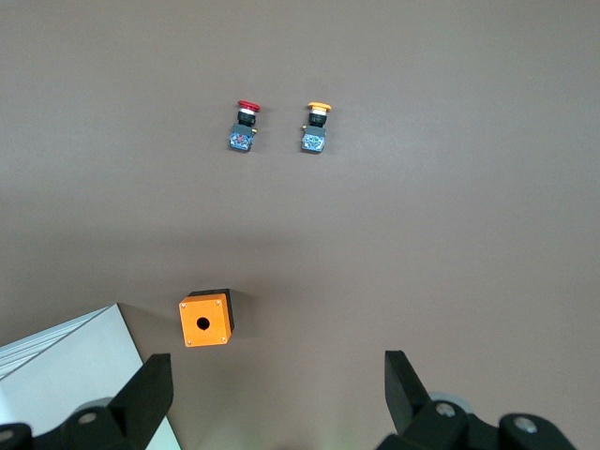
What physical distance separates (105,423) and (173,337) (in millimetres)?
613

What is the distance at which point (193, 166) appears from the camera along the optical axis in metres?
0.626

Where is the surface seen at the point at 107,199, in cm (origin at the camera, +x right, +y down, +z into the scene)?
(-34.3, -4.8, 63.5)

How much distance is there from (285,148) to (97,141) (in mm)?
326

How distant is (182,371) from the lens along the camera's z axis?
0.677m

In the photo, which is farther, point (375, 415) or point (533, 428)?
point (375, 415)

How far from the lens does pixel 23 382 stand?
0.422 m

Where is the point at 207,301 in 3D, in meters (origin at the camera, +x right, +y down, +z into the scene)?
(-0.155, 0.123, 0.593)

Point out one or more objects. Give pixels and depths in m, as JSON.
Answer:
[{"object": "orange-capped button", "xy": [317, 129], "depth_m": 0.592}, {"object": "red-capped button", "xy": [245, 127], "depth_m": 0.591}]

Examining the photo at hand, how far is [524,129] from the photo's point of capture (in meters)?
0.609

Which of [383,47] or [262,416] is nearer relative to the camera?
[383,47]

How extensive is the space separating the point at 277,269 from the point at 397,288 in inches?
8.62

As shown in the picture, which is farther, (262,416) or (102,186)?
(262,416)

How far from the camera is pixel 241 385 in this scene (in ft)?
2.231

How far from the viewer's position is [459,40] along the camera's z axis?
0.591 metres

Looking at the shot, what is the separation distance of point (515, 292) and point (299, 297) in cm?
38.7

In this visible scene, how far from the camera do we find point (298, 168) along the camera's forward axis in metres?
0.624

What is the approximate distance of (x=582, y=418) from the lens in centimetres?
67.6
